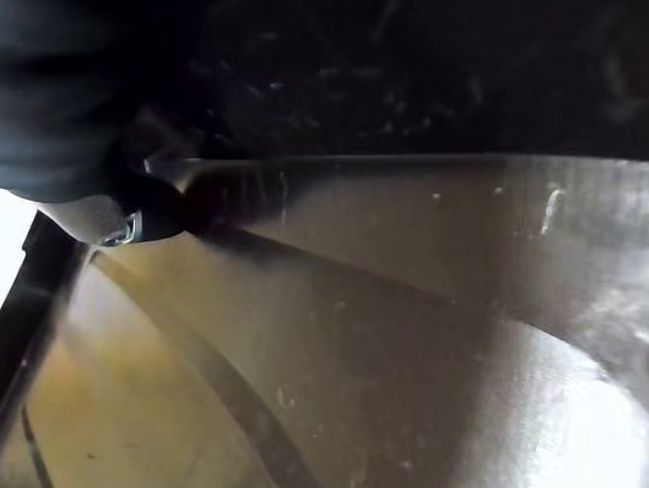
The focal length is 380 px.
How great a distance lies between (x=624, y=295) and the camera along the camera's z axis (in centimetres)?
5.2

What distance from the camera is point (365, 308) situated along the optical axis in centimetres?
7.6

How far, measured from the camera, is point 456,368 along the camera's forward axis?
64 mm

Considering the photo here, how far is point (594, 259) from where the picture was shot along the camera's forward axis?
0.179 ft

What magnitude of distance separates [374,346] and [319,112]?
0.157 feet

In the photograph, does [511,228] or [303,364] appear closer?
[511,228]

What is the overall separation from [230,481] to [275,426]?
0.03m

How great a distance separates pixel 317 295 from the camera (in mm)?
86

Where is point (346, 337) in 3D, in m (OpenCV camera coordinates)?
(0.005, 0.019, 0.079)

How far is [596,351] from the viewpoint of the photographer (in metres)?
0.05

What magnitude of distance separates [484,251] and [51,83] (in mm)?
78

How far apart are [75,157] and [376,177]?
0.203 ft

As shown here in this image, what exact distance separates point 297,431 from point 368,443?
0.061 ft

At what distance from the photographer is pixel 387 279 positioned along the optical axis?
0.07m

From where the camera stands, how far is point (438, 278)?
68 mm

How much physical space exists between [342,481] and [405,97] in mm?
84

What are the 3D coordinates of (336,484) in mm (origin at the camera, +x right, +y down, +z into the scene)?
(3, 58, 93)

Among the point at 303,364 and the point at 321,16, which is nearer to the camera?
the point at 321,16

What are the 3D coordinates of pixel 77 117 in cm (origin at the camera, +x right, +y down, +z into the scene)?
(-4.7, -2.4, 7.1)

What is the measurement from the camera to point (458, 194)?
0.07 metres
